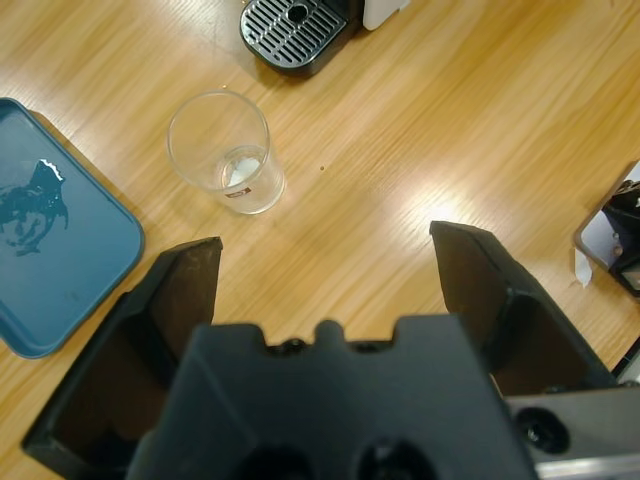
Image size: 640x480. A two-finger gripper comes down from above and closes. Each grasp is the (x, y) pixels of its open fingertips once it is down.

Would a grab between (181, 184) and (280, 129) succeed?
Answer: Yes

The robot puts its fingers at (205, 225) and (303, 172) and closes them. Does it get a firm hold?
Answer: No

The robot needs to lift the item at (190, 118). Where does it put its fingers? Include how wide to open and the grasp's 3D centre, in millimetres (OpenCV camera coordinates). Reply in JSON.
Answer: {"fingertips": [[183, 190], [273, 116]], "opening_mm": 90, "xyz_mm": [-76, -82, 231]}

